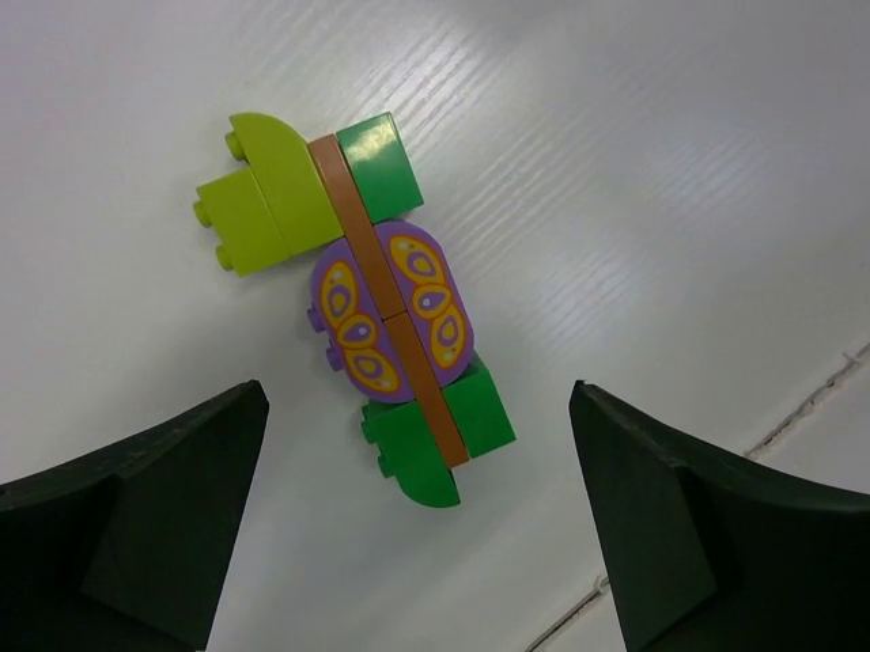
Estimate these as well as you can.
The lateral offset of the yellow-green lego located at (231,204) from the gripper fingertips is 6 centimetres left.
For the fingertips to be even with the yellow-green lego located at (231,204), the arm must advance 6 centimetres.
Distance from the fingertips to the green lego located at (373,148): 8 centimetres.
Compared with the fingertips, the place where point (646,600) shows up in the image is lower.
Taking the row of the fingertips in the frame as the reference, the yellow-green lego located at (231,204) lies above it.
